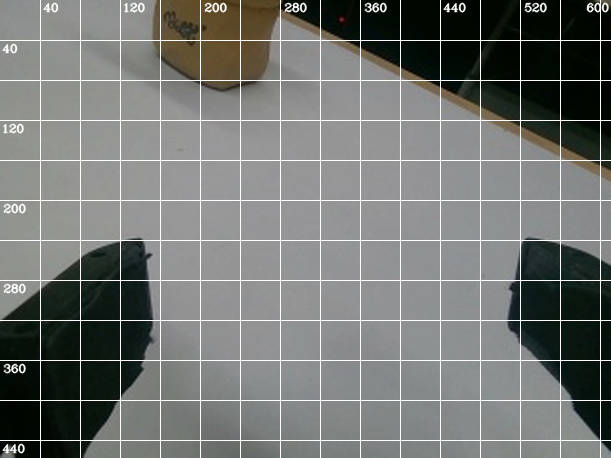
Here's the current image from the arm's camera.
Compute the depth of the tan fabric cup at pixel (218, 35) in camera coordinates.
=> 26.4cm
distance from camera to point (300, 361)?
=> 15.2cm
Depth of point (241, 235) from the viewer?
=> 19.1cm
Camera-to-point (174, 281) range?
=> 16.2cm
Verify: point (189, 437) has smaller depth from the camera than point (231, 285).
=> Yes
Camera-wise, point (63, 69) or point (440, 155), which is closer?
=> Point (63, 69)
